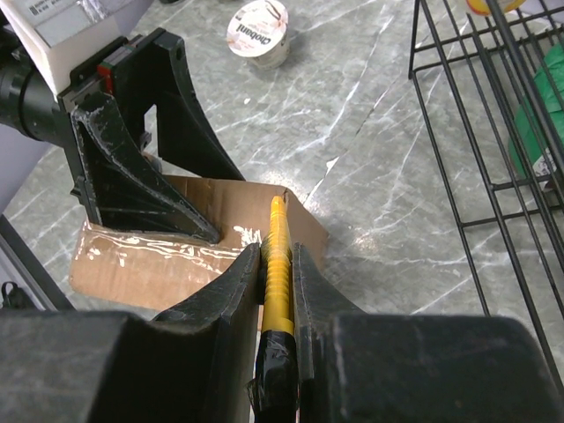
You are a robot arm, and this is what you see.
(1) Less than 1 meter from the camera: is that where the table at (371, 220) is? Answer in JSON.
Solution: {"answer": true}
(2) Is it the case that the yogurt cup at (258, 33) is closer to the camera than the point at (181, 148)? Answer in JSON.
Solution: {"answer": false}
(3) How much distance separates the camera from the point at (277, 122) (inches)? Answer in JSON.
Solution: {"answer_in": 20.2}
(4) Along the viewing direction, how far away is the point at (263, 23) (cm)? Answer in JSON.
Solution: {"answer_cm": 49.4}
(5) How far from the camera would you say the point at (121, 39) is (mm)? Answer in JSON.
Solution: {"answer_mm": 203}
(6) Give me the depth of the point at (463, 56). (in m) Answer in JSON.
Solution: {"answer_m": 0.434}
